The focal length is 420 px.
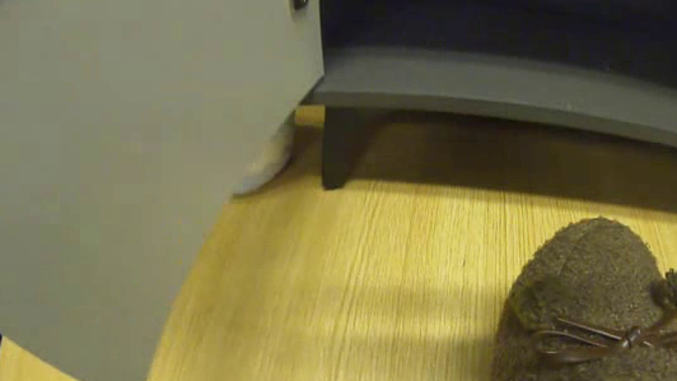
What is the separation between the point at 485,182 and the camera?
14.14 inches

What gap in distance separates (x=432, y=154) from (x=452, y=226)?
4.17 inches

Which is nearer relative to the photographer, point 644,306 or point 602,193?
point 644,306

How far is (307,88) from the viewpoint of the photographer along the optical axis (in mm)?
276

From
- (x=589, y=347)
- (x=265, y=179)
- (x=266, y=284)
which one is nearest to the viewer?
(x=589, y=347)

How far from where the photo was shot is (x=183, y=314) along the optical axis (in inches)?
12.36

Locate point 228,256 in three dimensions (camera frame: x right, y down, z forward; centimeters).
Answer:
(-10.0, 5.9, 34.9)

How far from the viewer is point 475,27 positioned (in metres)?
0.359

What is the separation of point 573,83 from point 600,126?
0.182 feet

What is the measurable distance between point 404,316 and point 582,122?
0.652 feet

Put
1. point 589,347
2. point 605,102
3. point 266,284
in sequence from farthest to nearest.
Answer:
1. point 266,284
2. point 605,102
3. point 589,347

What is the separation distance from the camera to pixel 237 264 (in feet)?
1.118

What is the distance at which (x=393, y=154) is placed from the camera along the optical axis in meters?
0.411

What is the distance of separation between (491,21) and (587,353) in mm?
380

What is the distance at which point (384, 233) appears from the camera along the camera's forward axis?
334 millimetres

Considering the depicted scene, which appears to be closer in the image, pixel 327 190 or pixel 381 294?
pixel 381 294

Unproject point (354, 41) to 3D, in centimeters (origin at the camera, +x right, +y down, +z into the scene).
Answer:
(0.3, -15.3, 35.3)

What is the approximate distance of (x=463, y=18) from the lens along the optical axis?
0.380 m

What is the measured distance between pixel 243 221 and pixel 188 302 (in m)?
0.098

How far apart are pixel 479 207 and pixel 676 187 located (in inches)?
8.79

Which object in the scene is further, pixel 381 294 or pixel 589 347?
pixel 381 294

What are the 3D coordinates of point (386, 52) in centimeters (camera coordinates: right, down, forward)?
(3.0, -13.0, 32.6)

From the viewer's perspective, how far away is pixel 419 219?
33.8 cm
